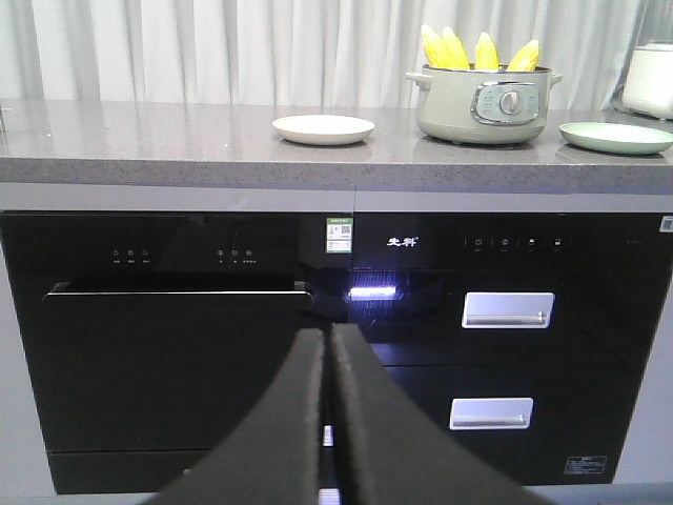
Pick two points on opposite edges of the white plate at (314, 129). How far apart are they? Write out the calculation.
True size ≈ 17.8 cm
Opposite edges: (277, 129), (372, 129)
Size in pixels = 372 - 277 = 95 px
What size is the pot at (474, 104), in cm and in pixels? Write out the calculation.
True size ≈ 22.9 cm
Opposite edges: (418, 104), (547, 106)
Size in pixels = sqrt((547 - 418)^2 + (106 - 104)^2) = 129 px
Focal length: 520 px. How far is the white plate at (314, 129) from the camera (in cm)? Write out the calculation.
Distance from the camera = focal length * true size / size in pixels = 520 * 17.8 / 95 = 97.4 cm
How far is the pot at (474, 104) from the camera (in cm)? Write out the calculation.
Distance from the camera = focal length * true size / size in pixels = 520 * 22.9 / 129 = 92.3 cm
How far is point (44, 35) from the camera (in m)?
1.347
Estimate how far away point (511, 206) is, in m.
0.892
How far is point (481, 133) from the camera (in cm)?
93.0
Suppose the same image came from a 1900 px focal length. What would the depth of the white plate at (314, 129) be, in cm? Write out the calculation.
Distance from the camera = focal length * true size / size in pixels = 1900 * 17.8 / 95 = 356.0 cm
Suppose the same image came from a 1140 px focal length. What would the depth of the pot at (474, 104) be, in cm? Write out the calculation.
Distance from the camera = focal length * true size / size in pixels = 1140 * 22.9 / 129 = 202.4 cm
